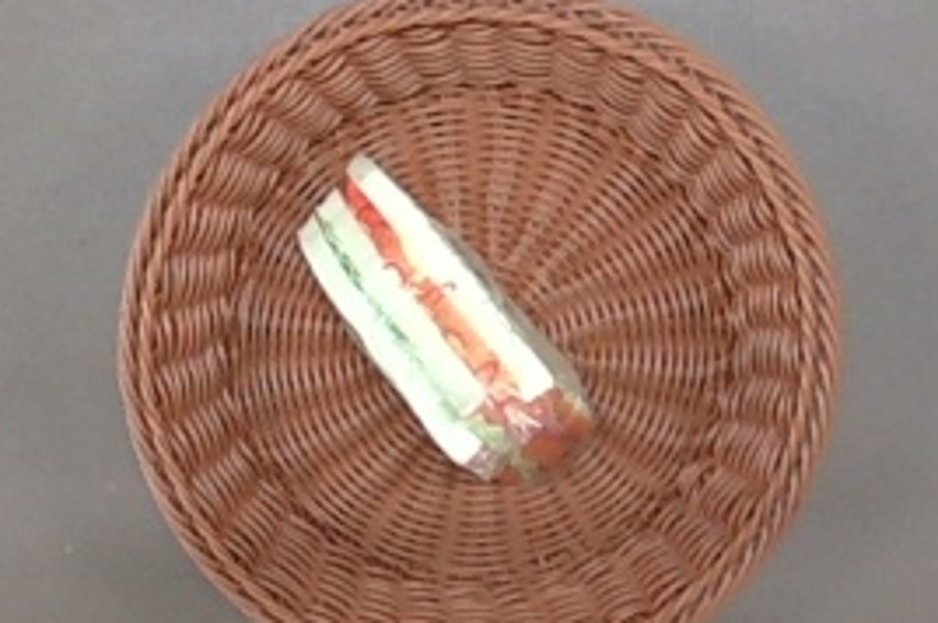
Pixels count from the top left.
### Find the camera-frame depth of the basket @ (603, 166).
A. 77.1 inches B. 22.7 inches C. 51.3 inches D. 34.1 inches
B. 22.7 inches

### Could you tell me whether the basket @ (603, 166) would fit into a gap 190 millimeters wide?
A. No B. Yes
A. No

